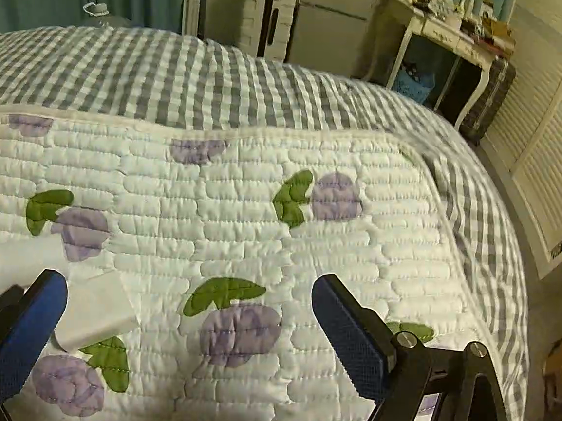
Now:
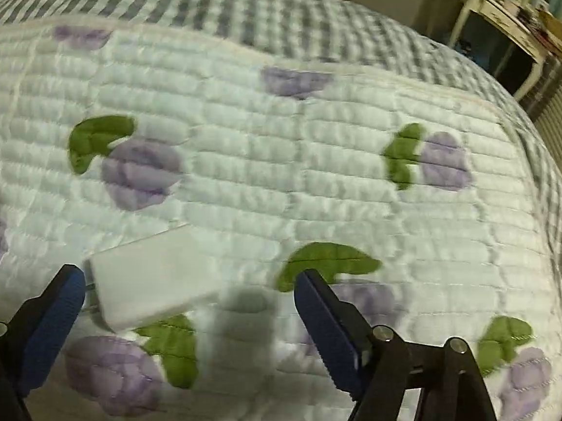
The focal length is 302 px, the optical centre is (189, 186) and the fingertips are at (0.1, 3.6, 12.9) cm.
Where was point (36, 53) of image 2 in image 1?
out of view
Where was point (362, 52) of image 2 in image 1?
[269, 109]
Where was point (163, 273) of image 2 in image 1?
[98, 307]
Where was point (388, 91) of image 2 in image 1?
[279, 146]
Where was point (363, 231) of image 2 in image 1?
[255, 265]
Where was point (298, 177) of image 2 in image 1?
[200, 228]
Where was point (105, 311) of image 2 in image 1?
[58, 336]
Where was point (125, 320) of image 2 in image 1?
[73, 342]
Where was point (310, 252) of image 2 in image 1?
[210, 285]
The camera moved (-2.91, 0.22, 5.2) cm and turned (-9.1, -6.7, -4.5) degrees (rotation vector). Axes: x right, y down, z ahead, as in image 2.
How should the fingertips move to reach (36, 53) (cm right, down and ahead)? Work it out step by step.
Match in image 1: out of view, so can't triangulate
Depth by eye ~ 17.4 cm
Right of the camera ~ -10.6 cm
Down from the camera ~ -9.2 cm
From the fingertips = (right, down, depth) - fingertips = (-10.6, -9.2, 17.4) - (0.1, 3.6, 12.9) = (-10.7, -12.8, 4.5) cm
Between the fingers? no
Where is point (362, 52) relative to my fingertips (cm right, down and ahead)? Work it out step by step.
Match in image 1: (269, 109)
Lens distortion: too large to triangulate
Depth by eye ~ 20.5 cm
Right of the camera ~ 14.6 cm
Down from the camera ~ -11.3 cm
From the fingertips = (right, down, depth) - fingertips = (14.6, -11.3, 20.5) - (0.1, 3.6, 12.9) = (14.5, -14.9, 7.6) cm
Between the fingers? no
